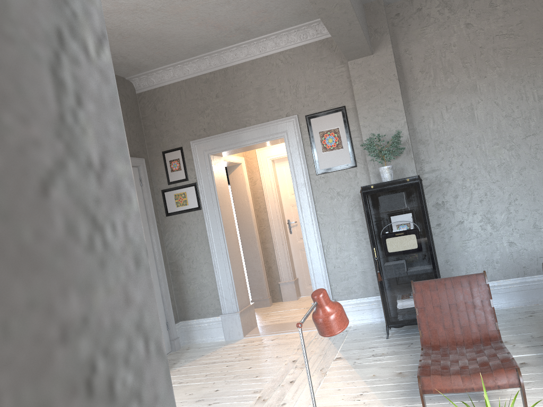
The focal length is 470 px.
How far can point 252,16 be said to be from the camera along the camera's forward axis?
4.58 meters

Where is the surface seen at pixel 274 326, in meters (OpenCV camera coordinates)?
(-0.21, 1.50, 5.74)

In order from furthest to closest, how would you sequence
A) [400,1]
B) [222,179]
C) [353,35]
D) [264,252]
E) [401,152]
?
[264,252], [222,179], [400,1], [401,152], [353,35]

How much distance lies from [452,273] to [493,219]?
684 mm

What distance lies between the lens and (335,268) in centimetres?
519

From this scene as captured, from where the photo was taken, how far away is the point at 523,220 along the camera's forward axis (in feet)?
15.3

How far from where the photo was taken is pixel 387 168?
4469 mm

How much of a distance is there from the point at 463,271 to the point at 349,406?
89.2 inches

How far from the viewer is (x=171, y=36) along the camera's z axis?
4.69 meters

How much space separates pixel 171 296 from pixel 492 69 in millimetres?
4371

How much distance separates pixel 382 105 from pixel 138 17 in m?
2.45

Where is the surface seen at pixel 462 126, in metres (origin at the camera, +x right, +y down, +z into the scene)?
(1.73, -0.78, 4.77)

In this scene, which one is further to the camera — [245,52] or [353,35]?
[245,52]

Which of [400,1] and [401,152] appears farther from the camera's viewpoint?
[400,1]

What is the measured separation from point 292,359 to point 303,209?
1.65 meters

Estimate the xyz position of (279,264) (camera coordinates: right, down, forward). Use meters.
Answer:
(-0.19, 0.94, 7.27)

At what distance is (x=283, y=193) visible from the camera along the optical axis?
739 centimetres

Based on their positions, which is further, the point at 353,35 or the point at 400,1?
the point at 400,1

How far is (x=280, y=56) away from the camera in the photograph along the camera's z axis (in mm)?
5278

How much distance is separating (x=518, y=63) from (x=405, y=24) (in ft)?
3.88

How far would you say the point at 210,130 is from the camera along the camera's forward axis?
18.2 ft

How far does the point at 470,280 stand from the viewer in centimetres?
319

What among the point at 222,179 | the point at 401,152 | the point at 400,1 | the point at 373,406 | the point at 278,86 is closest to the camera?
the point at 373,406
